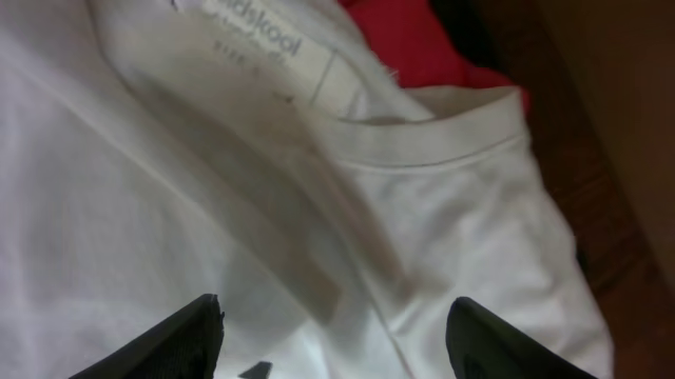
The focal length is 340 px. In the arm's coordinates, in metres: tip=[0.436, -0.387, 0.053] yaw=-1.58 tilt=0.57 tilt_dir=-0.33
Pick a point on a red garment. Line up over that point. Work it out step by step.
Red garment: pixel (399, 25)
Going straight down, the gripper lands at: (319, 294)
Error right in the picture ≈ 0.032 m
Error up in the picture ≈ 0.107 m
Picture right, in the arm's axes = (cos(yaw), sin(yaw)) = (cos(-1.58), sin(-1.58)) = (-0.009, -1.000)
Picture up, in the arm's axes = (-sin(yaw), cos(yaw)) = (1.000, -0.009)
Move = error right * picture right + error up * picture up = 0.032 * (-0.009, -1.000) + 0.107 * (1.000, -0.009) = (0.107, -0.033) m
Target = tip + move = (0.436, -0.387) + (0.107, -0.033) = (0.543, -0.420) m
Distance to move = sqrt(0.107^2 + (-0.033)^2) = 0.112 m
Already lined up (within 0.02 m)? 0.112 >= 0.02, so no
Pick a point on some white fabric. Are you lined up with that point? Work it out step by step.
White fabric: pixel (193, 185)
Going straight down, the gripper lands at: (319, 294)
Error right in the picture ≈ -0.043 m
Error up in the picture ≈ 0.037 m
Picture right, in the arm's axes = (cos(yaw), sin(yaw)) = (cos(-1.58), sin(-1.58)) = (-0.009, -1.000)
Picture up, in the arm's axes = (-sin(yaw), cos(yaw)) = (1.000, -0.009)
Move = error right * picture right + error up * picture up = -0.043 * (-0.009, -1.000) + 0.037 * (1.000, -0.009) = (0.037, 0.043) m
Target = tip + move = (0.436, -0.387) + (0.037, 0.043) = (0.473, -0.344) m
Distance to move = sqrt(0.037^2 + 0.043^2) = 0.057 m
Lined up (within 0.02 m)? 0.057 >= 0.02, so no
